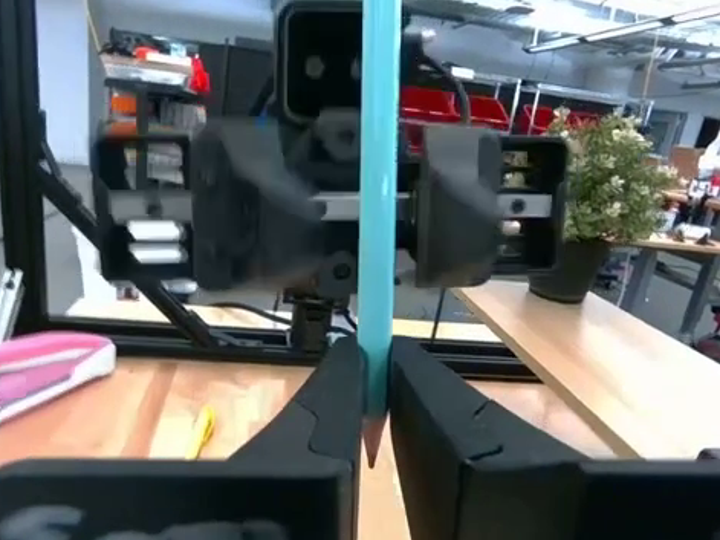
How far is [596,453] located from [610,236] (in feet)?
0.802

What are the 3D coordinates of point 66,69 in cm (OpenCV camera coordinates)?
(-236.6, -161.6, 379.2)

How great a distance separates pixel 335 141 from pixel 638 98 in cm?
578.4

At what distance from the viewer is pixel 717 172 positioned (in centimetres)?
294.7

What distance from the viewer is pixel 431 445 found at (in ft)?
0.231

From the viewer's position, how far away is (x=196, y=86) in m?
2.594

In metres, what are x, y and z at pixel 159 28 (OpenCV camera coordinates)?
(-1.779, -2.145, 4.247)

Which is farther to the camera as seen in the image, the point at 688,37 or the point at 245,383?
the point at 688,37

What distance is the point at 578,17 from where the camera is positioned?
4830 millimetres

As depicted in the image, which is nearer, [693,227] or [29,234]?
[29,234]

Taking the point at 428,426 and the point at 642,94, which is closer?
the point at 428,426

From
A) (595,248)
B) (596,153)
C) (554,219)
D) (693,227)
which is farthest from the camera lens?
(693,227)

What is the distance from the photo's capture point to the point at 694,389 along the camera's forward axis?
0.427 m

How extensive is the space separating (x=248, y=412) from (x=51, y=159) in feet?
1.197

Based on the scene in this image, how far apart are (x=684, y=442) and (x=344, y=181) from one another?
305 millimetres

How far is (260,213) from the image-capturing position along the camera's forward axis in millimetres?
163

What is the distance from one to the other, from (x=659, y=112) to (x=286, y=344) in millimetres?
5408

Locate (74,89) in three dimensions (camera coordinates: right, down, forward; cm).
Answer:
(-231.9, -146.5, 382.3)

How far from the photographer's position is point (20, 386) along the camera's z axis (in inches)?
18.18

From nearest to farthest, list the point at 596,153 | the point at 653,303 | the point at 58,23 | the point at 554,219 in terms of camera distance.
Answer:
the point at 554,219
the point at 596,153
the point at 653,303
the point at 58,23

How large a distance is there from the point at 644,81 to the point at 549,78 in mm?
890

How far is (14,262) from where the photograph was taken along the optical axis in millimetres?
545

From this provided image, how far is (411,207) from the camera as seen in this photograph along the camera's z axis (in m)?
0.191
